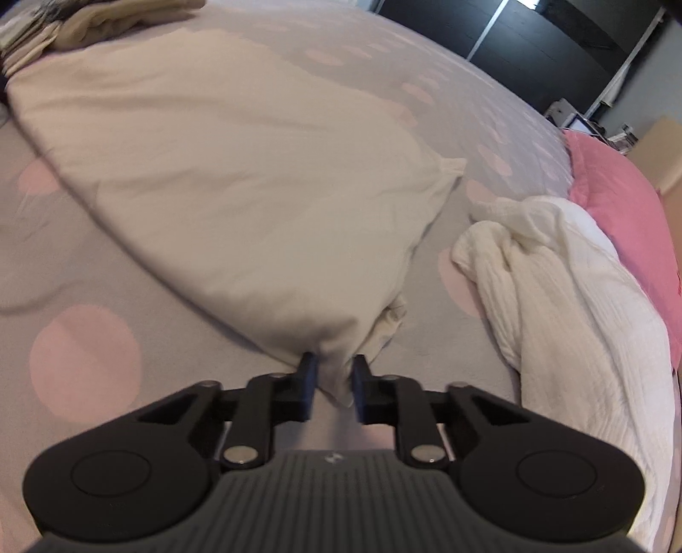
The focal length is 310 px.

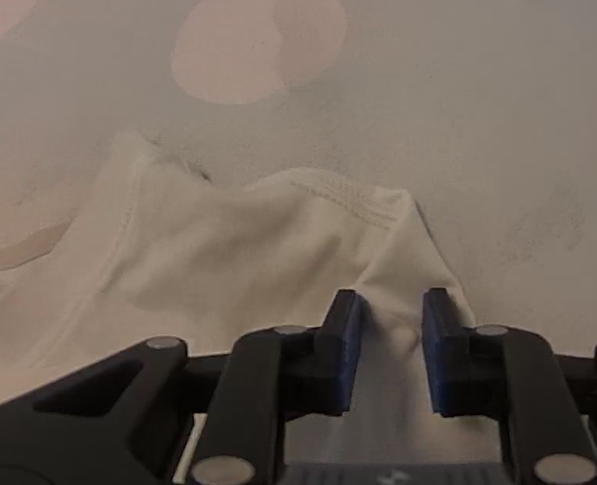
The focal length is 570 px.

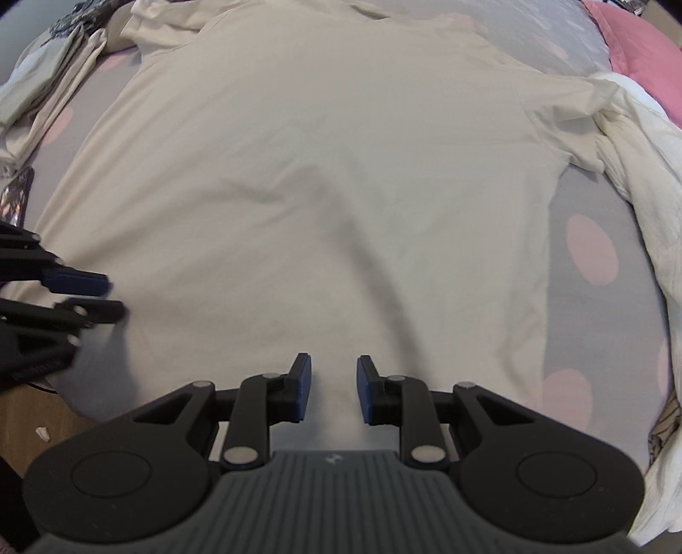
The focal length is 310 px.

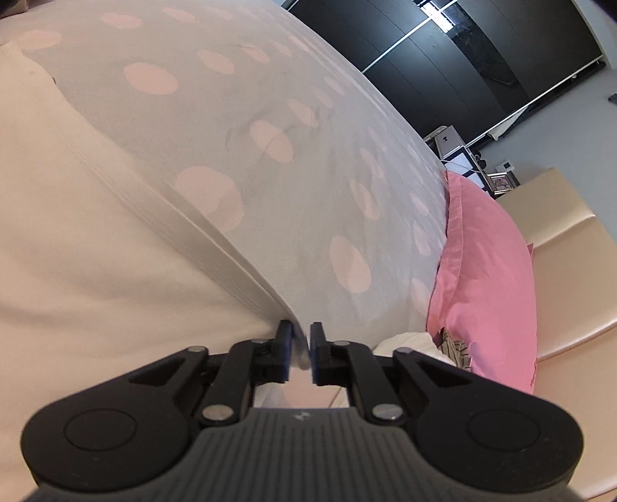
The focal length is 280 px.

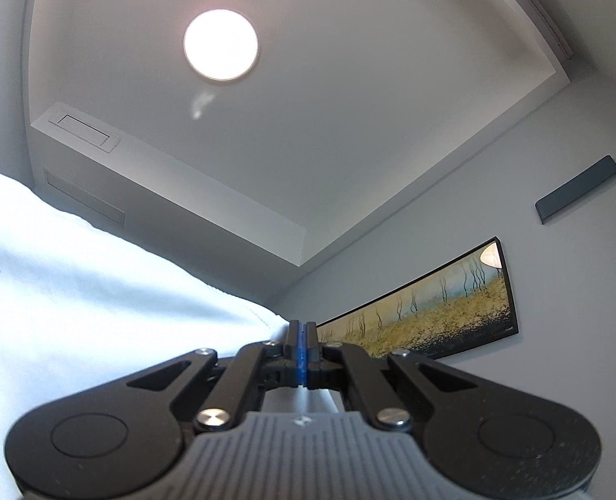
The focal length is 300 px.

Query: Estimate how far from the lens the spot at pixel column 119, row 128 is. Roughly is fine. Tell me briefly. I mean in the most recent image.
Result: 76 inches.
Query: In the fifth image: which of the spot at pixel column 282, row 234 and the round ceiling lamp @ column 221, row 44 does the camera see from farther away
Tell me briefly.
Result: That would be the spot at pixel column 282, row 234.
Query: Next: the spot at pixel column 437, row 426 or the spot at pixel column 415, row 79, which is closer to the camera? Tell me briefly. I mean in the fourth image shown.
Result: It looks like the spot at pixel column 437, row 426 is nearer.
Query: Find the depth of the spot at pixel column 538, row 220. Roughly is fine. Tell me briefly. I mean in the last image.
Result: Around 37 inches.
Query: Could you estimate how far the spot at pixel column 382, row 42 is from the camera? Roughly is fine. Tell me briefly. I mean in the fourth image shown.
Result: 59 inches from the camera.
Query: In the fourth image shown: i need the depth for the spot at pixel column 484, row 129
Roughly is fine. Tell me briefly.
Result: Looks like 67 inches.
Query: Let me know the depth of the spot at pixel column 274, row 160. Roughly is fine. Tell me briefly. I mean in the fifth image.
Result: That's 79 inches.
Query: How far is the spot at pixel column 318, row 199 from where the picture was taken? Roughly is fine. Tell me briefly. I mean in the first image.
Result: Close to 9 inches.
